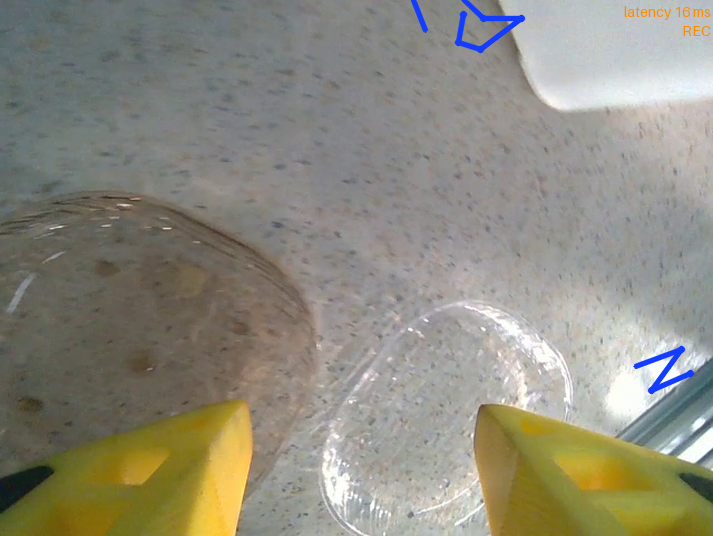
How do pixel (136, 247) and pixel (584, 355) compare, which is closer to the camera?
pixel (136, 247)

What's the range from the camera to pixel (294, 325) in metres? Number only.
0.213

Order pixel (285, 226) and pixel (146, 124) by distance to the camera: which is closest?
pixel (146, 124)

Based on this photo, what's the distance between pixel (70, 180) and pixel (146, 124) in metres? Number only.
0.037

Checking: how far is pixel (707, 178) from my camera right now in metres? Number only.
0.287

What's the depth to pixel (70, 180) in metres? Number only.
0.170

